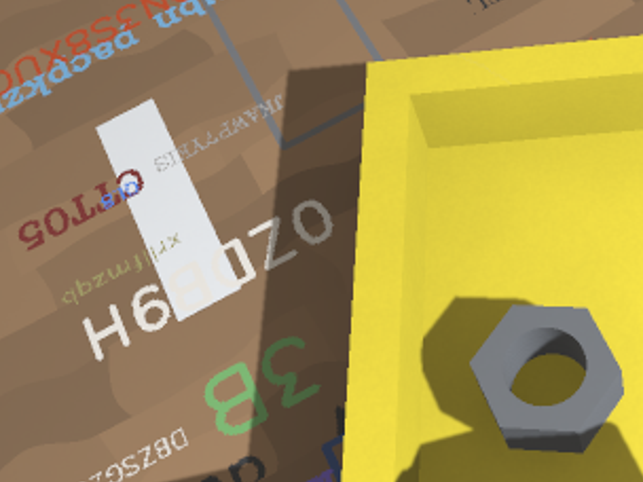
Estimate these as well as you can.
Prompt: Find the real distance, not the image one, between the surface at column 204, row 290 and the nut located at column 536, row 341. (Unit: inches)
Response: The distance separating the surface at column 204, row 290 and the nut located at column 536, row 341 is roughly 2.4 inches.

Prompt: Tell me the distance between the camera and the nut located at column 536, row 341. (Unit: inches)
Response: The image puts the nut located at column 536, row 341 at a depth of 6.4 inches.

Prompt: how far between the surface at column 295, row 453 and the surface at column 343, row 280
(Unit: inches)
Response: Taking depth into account, the surface at column 295, row 453 and the surface at column 343, row 280 are 1.2 inches apart.

